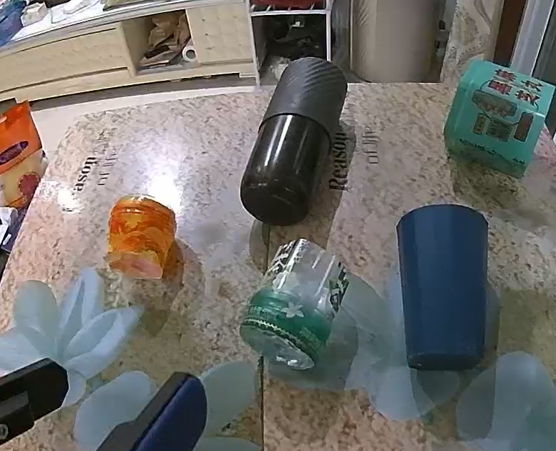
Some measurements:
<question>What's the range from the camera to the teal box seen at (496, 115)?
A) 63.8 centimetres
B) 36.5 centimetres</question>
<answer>B)</answer>
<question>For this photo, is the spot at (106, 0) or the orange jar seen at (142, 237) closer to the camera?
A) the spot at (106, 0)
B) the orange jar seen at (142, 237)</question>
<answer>B)</answer>
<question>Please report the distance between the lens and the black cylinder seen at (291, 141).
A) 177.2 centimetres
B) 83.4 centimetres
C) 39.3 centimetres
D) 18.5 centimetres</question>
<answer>C)</answer>
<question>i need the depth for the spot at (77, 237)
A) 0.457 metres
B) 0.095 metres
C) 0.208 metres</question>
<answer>A)</answer>
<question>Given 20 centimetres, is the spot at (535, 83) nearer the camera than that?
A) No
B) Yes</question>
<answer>A)</answer>
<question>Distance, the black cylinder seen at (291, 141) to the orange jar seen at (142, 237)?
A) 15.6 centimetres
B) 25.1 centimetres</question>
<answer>A)</answer>
